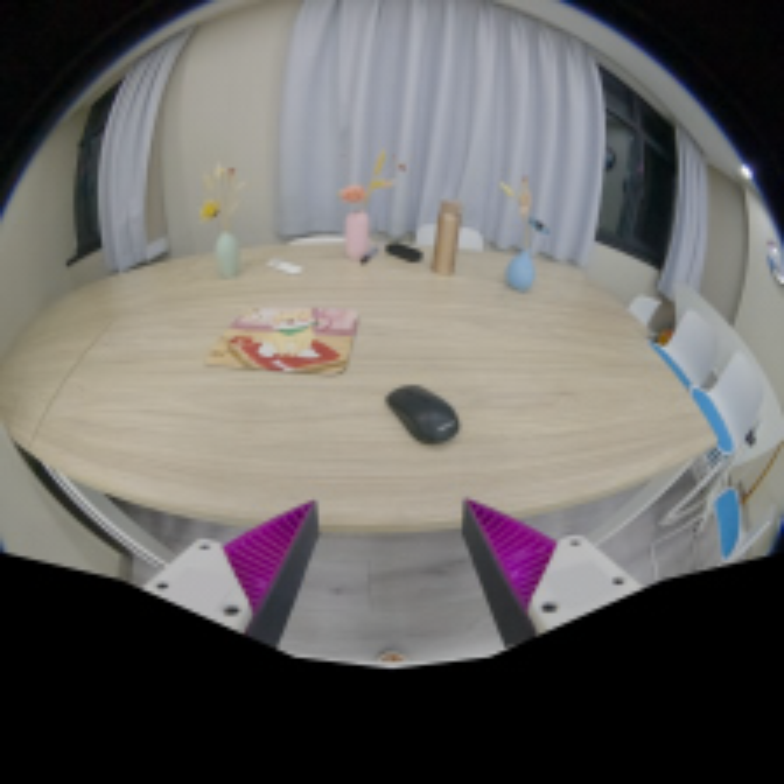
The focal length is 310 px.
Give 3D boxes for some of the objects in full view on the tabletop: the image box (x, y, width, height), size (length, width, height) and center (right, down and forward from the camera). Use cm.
1. black computer mouse: [385, 385, 73, 59], [9.5, 5.4, 3.2], [3.8, 3.0, 38.9] cm

